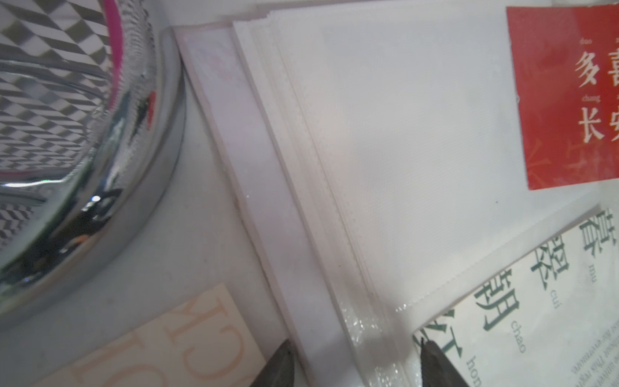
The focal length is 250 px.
> camera to point (259, 64) distance pls
10.7 centimeters
> Distance from camera: which is greater, point (557, 214) or point (373, 49)?
Point (557, 214)
> For this image, is point (607, 191) less than 7 centimeters away from the camera? (yes/no)
No
> How distant is point (317, 179) from point (607, 191)?
21.6 centimeters
